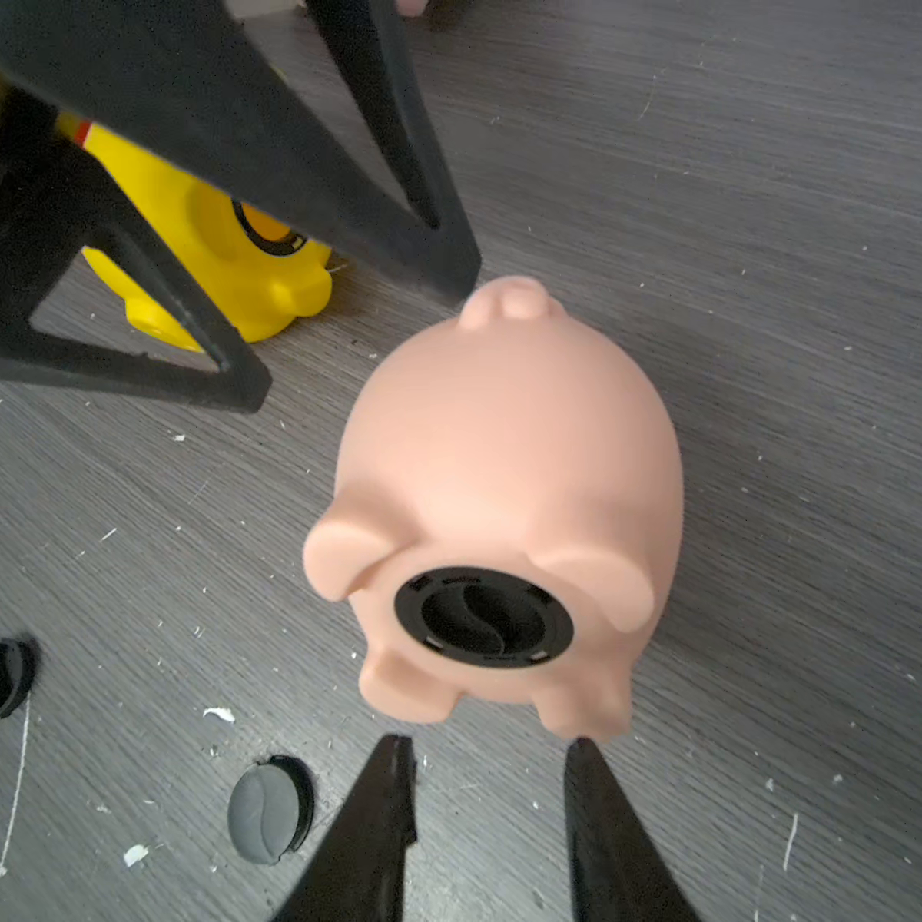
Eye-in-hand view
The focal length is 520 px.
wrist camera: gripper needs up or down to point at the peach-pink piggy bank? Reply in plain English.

Shift up.

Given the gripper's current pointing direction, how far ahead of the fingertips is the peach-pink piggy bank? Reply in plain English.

1.9 centimeters along the approach axis.

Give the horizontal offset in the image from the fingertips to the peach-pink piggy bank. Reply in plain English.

Looks like 0.3 centimeters left.

